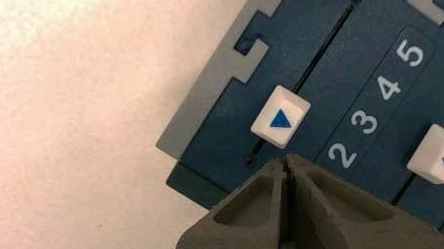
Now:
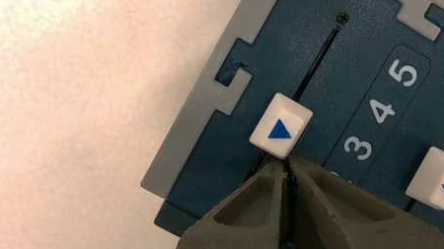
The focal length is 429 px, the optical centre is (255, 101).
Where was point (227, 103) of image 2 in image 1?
[244, 71]
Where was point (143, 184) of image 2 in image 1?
[159, 145]
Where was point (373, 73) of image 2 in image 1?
[382, 51]
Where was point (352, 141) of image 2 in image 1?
[359, 115]
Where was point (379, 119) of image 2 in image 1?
[385, 96]
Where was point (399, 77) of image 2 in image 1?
[406, 57]
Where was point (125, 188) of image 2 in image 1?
[130, 163]
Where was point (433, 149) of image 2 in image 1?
[435, 126]
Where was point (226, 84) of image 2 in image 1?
[244, 53]
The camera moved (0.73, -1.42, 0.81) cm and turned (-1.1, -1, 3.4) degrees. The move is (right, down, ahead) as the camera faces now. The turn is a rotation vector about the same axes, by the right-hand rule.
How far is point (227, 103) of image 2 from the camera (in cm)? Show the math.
Match in image 1: (244, 71)
Lens distortion: small
Corrected for the turn = (244, 71) rotated by (1.1, 1, -3.4) degrees = (249, 63)
Shift in y = 63 - 103 = -40 px
Pixels from centre = 63 - 101 = -38 px
Depth = (focal length · move down - pixels from centre · move ahead) / shift = (429 · (-1.42) - (-38) · 0.81) / (-40) = (-609.18 - (-30.78)) / (-40) = -578.4 / (-40) = 14.5 cm
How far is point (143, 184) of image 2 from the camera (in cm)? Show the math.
Match in image 1: (159, 145)
Lens distortion: small
Corrected for the turn = (159, 145) rotated by (1.1, 1, -3.4) degrees = (170, 142)
Shift in y = 142 - 184 = -42 px
Pixels from centre = 142 - 101 = 41 px
Depth = (focal length · move down - pixels from centre · move ahead) / shift = (429 · (-1.42) - 41 · 0.81) / (-42) = (-609.18 - 33.21) / (-42) = -642.39 / (-42) = 15.3 cm
